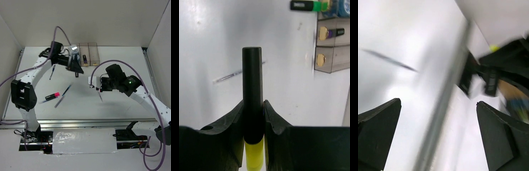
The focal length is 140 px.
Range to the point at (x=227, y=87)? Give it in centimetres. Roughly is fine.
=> 35 cm
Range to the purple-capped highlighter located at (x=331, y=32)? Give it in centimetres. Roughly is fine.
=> 40 cm
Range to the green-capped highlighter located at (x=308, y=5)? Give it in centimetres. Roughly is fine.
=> 39 cm
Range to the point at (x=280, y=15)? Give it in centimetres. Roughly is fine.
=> 37 cm
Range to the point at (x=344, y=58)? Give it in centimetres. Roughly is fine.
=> 55 cm
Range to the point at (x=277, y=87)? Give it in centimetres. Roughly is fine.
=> 43 cm
